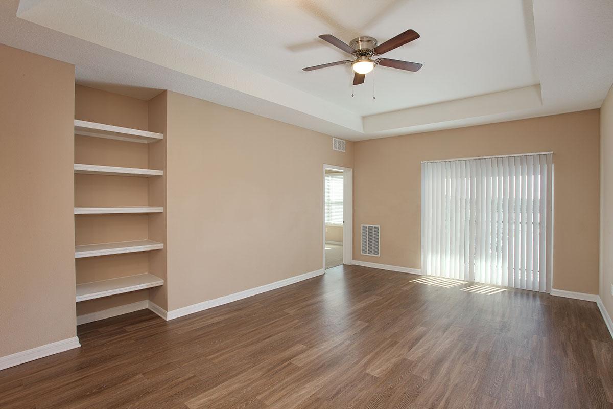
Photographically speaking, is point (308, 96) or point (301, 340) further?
point (308, 96)

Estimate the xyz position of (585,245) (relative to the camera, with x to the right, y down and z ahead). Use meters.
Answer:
(3.98, 0.59, 4.32)

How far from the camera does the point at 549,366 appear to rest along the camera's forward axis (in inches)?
103

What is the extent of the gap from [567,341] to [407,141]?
12.9 ft

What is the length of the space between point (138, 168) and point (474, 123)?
16.6 feet

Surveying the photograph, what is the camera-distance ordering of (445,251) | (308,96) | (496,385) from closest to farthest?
1. (496,385)
2. (308,96)
3. (445,251)

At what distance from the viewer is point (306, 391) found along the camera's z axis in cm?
226

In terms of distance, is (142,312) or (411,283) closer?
(142,312)

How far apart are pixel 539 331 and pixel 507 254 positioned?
1.82 metres

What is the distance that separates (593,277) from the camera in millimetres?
4281

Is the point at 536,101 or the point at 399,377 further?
the point at 536,101

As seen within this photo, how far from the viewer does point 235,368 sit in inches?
102

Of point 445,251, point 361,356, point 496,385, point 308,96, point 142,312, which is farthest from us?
point 445,251

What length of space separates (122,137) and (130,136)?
124 mm

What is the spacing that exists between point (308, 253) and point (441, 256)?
2.45 m

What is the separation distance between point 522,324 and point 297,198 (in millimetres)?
3548

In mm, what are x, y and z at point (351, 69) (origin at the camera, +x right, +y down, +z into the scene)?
(547, -1629, 3672)

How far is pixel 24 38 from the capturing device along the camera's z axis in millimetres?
2426

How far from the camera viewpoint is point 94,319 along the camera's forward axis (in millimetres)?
3520

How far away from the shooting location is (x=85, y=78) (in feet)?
10.5

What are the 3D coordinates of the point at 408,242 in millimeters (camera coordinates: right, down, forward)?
(2004, 745, 5938)

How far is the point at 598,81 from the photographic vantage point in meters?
3.28

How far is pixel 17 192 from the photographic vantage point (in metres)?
2.59
